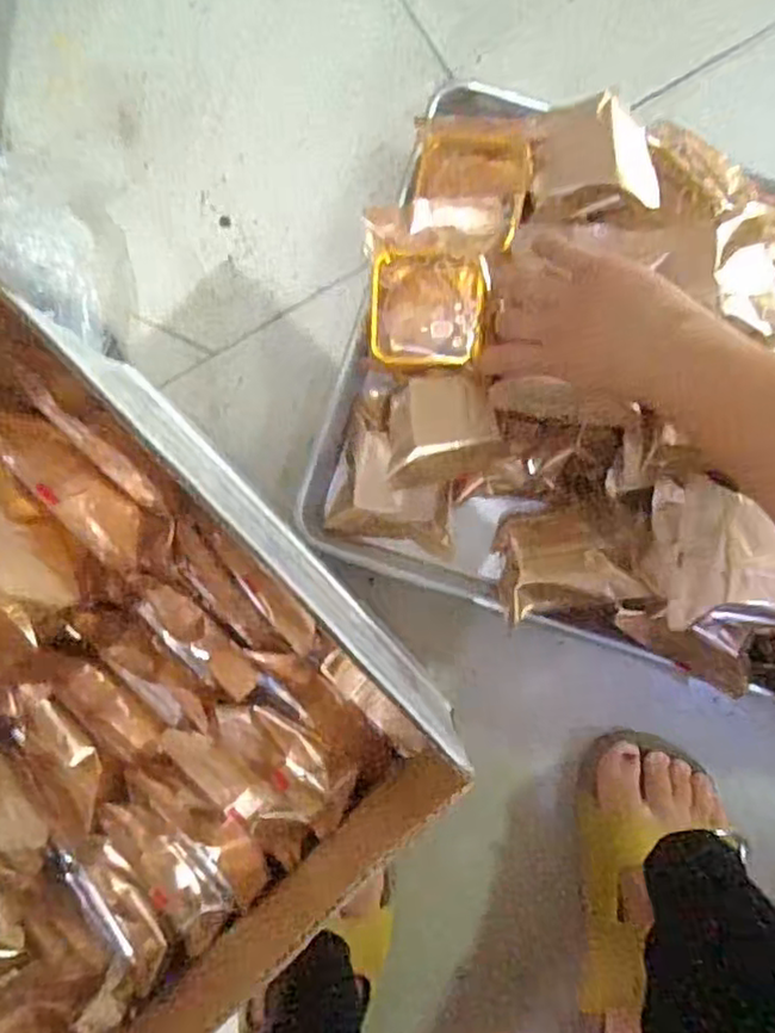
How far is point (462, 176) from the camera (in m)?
0.571
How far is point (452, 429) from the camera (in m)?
0.575
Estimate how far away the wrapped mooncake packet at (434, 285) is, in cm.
58.9
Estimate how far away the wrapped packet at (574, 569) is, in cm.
58.5
